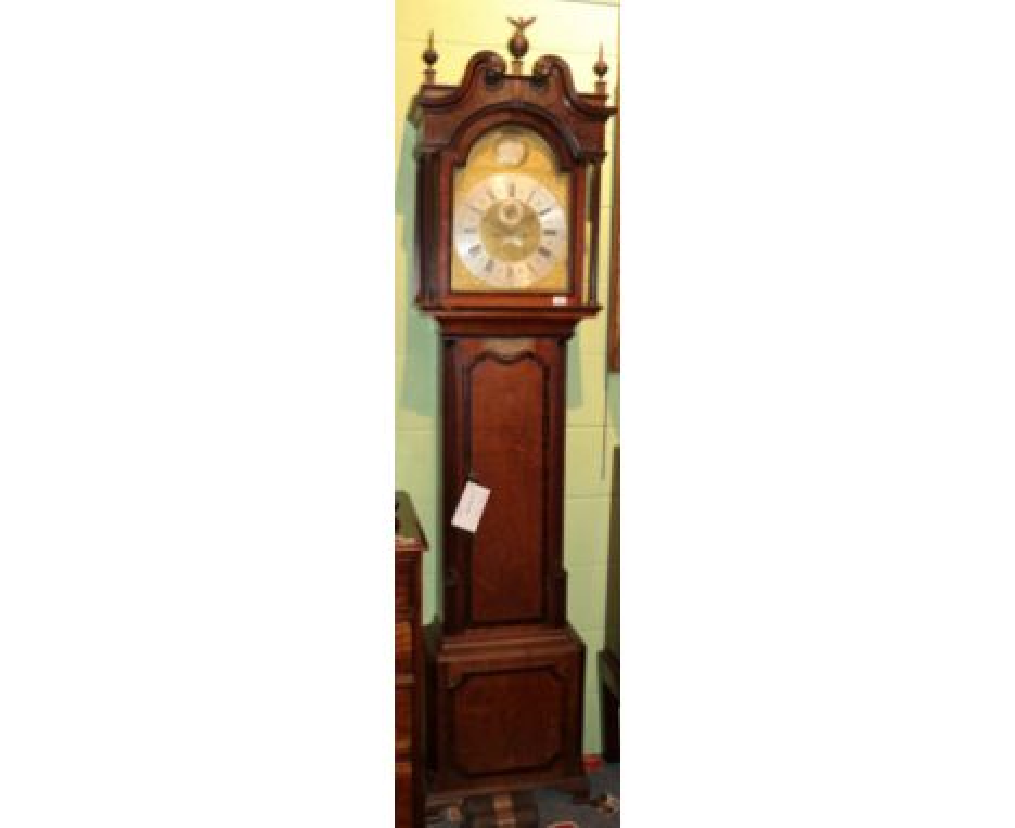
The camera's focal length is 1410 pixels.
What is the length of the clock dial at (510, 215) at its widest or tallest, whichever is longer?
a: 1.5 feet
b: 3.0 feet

a: 1.5 feet

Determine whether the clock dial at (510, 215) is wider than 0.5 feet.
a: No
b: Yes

b: Yes

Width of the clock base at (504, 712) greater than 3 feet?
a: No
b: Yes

a: No

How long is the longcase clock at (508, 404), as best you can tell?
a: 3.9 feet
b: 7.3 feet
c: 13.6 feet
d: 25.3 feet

b: 7.3 feet

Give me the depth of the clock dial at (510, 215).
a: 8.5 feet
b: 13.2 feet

b: 13.2 feet

